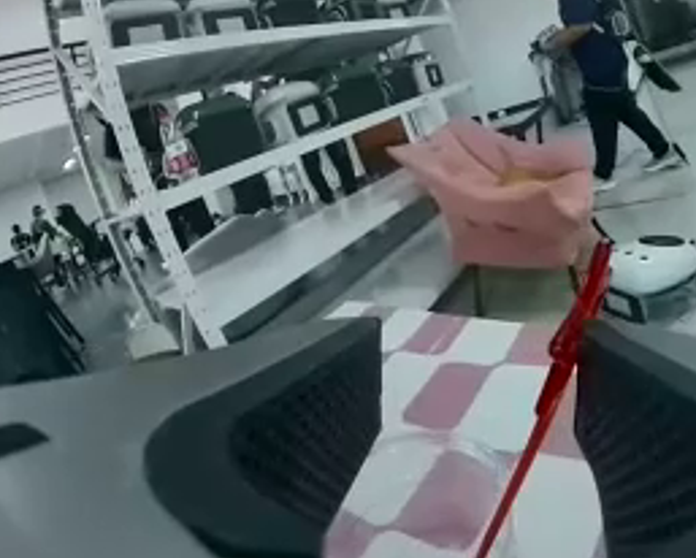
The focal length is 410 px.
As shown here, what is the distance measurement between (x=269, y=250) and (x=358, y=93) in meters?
0.808

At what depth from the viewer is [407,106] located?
1864mm

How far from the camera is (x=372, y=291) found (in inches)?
89.45

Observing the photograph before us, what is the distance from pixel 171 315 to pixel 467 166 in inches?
56.78

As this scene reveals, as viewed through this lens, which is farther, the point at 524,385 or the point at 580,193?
the point at 580,193

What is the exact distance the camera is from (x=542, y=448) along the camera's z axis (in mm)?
296

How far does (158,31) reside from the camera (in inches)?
50.06

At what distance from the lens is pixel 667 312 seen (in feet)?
4.062

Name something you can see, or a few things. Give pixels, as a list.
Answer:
- red star stick (561,372)

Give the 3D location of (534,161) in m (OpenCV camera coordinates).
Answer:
(0.860, -0.514, 1.713)

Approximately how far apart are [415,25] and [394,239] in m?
1.364

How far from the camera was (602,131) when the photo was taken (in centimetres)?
228.7

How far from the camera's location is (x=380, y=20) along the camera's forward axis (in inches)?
68.11

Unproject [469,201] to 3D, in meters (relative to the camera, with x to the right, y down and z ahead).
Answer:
(0.460, -0.281, 1.514)

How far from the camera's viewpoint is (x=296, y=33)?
4.713ft

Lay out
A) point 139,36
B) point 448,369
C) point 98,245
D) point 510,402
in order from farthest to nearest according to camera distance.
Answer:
point 98,245
point 139,36
point 448,369
point 510,402

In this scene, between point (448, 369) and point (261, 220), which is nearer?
point (448, 369)

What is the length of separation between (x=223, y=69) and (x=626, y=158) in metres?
2.873
